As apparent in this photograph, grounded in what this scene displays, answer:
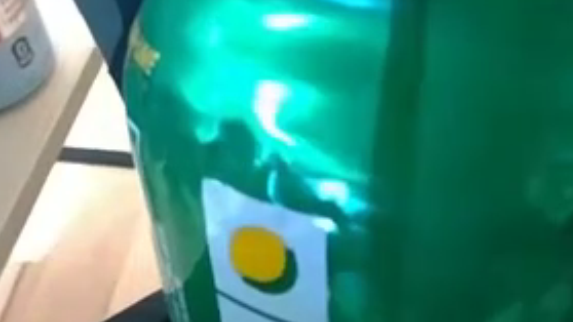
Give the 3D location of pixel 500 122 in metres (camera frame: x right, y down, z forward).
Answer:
(0.017, -0.003, 0.052)

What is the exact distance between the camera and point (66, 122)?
27.4cm

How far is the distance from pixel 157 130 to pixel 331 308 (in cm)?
2.4

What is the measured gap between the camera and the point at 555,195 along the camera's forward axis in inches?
2.10

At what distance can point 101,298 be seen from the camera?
380mm

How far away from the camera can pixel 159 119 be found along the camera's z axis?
2.57 inches

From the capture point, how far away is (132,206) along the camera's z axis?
422mm

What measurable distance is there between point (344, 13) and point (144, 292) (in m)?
0.349

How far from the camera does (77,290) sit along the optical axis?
385mm

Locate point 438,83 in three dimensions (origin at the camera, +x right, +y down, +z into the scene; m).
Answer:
(0.012, -0.006, 0.052)

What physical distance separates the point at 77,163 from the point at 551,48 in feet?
1.393

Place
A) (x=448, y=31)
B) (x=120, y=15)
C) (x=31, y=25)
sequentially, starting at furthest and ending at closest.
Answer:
(x=31, y=25)
(x=120, y=15)
(x=448, y=31)

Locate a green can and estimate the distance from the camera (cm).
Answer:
(461, 228), 5.5 cm

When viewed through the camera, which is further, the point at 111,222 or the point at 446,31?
the point at 111,222

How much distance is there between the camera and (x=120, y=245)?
404 millimetres

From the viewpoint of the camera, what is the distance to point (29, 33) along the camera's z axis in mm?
261

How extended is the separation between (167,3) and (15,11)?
0.208 m

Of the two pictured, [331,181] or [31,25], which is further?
[31,25]
